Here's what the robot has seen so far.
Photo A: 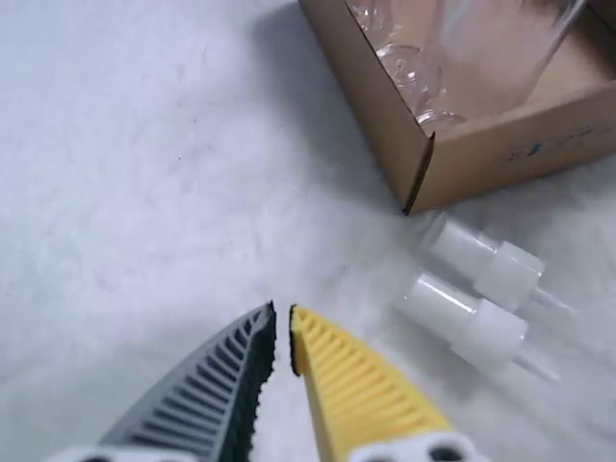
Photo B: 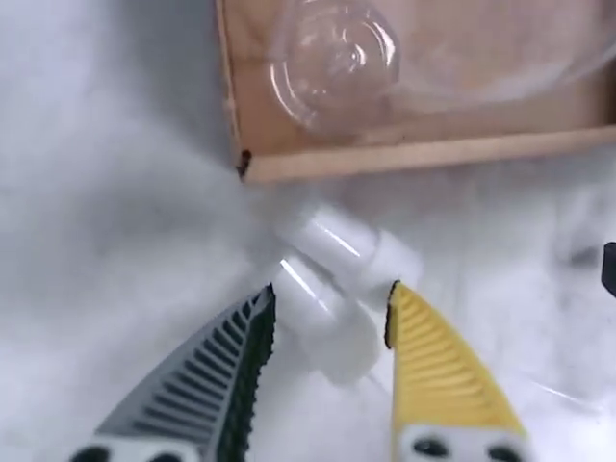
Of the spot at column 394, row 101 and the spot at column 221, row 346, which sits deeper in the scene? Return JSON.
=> {"result": "spot at column 394, row 101"}
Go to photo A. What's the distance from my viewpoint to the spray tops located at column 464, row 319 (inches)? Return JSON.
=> {"result_in": 6.6}
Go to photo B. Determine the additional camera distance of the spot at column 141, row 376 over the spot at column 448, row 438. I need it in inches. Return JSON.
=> {"result_in": 2.2}
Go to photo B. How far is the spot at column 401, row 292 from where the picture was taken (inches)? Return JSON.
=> {"result_in": 4.8}
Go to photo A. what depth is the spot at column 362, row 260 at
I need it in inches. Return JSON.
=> {"result_in": 7.0}
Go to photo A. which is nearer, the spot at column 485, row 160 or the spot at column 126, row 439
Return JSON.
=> {"result": "spot at column 126, row 439"}
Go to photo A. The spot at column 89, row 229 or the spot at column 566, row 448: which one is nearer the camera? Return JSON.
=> {"result": "spot at column 566, row 448"}
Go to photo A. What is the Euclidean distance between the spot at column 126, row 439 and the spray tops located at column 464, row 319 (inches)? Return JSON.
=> {"result_in": 5.1}
